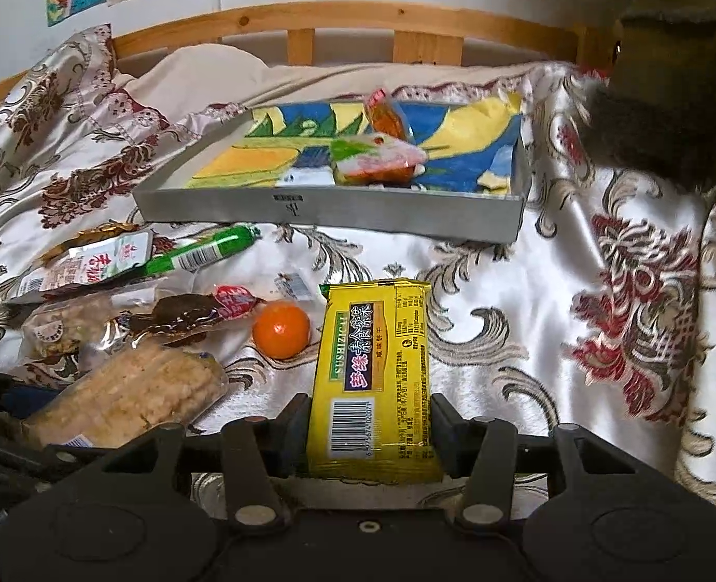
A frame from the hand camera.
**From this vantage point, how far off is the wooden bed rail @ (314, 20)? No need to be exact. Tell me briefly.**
Maybe 56 centimetres.

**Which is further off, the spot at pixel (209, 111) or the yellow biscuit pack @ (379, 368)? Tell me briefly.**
The spot at pixel (209, 111) is further away.

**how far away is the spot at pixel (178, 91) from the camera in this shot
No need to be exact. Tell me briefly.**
Its depth is about 55 centimetres.

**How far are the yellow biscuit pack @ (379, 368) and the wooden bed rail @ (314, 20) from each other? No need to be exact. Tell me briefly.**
Straight line: 66 centimetres.

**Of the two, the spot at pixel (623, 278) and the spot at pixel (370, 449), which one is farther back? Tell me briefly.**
The spot at pixel (623, 278).

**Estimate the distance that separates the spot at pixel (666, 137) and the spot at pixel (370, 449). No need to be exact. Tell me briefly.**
I get 34 centimetres.

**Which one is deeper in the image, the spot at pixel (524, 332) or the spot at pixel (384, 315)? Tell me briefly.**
the spot at pixel (524, 332)

